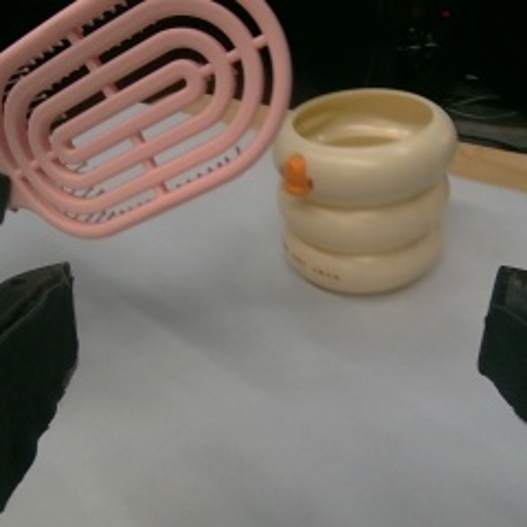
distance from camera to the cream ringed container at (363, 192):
24cm
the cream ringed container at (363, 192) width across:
9cm
